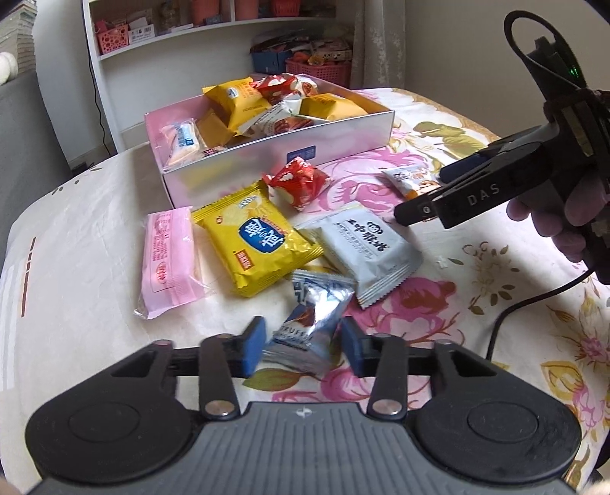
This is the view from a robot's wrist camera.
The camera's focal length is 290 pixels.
range to point [304, 18]: 83.3 centimetres
distance camera to point [358, 68]: 81.1 centimetres
distance between point [207, 128] and point [312, 342]: 28.6 centimetres
point [536, 287] depth: 17.9 centimetres
point [312, 342] depth: 13.6 centimetres
camera depth of point [430, 312]: 17.0 centimetres
point [357, 231] vs point [207, 128] farther: Point [207, 128]
